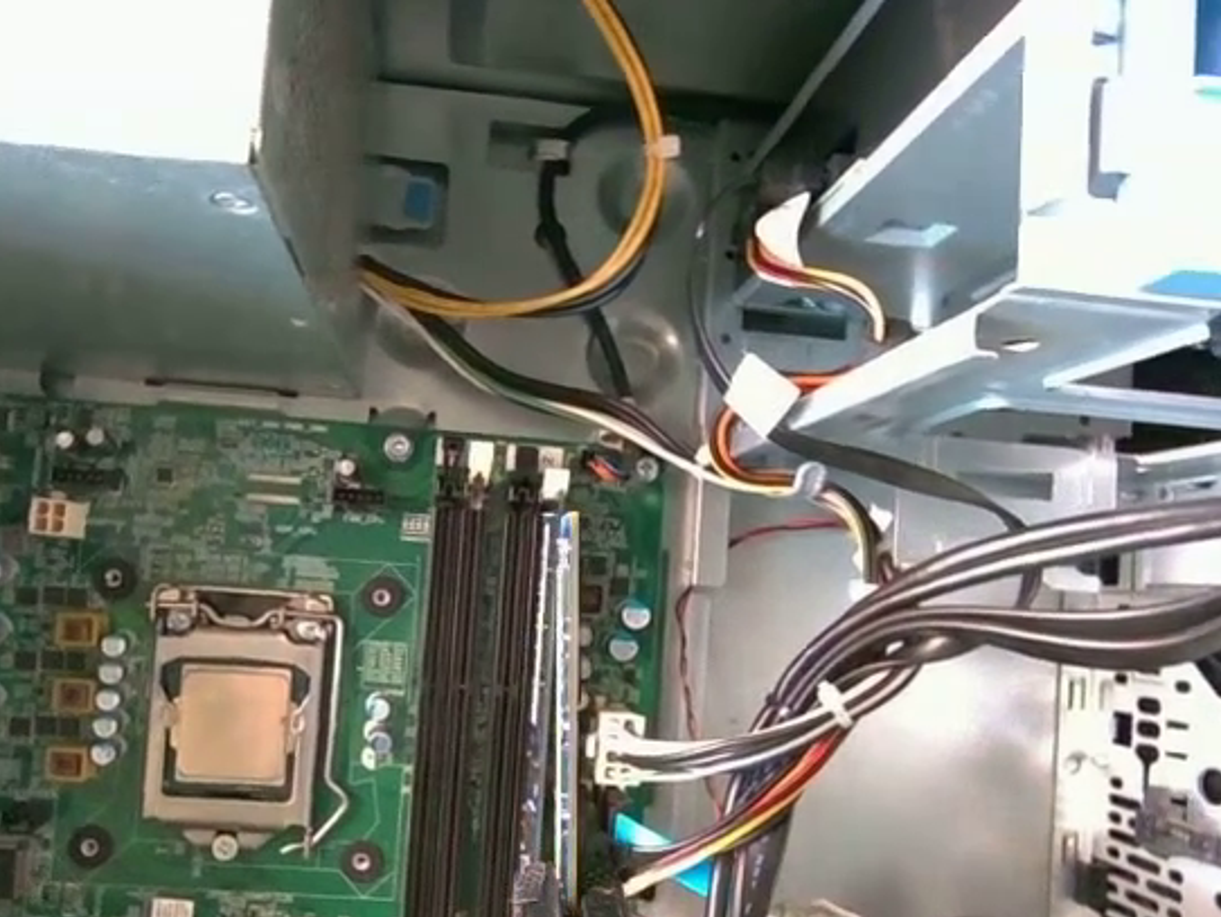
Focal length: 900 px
[request] How wide is the CPU socket, so I know how far to open the claw? Roughly is fine.
[reply] 51 mm
[request] Depth to the motherboard near (140, 654), please. Roughly is fine.
[reply] 250 mm
